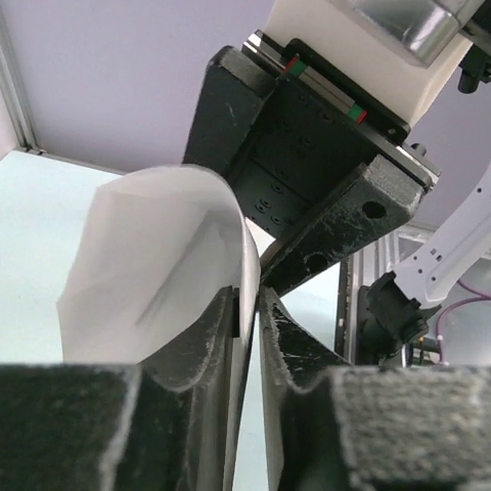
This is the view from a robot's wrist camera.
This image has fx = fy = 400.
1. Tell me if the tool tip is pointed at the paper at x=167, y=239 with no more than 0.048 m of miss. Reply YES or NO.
YES
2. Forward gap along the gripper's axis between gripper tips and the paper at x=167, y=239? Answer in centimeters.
2.7
